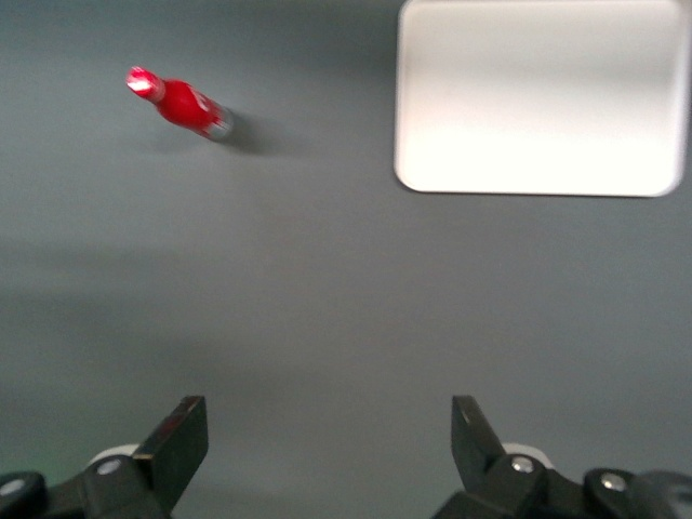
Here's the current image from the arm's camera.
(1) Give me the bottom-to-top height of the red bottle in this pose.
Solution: About 18.4 centimetres.
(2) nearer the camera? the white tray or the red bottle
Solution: The red bottle.
